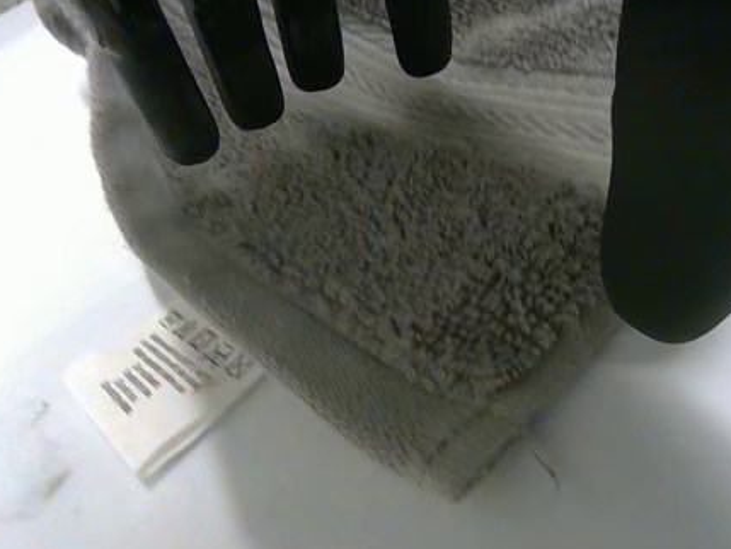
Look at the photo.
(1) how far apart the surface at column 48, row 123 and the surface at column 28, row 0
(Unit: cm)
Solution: 25.3 centimeters
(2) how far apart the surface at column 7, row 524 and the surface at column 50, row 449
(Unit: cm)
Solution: 2.7 centimeters
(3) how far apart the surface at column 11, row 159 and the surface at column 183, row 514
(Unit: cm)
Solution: 28.4 centimeters
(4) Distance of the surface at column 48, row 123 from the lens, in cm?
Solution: 42.5 centimeters
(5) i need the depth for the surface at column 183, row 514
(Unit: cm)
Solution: 22.2 centimeters
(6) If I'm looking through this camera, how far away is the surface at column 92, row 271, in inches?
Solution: 12.4 inches
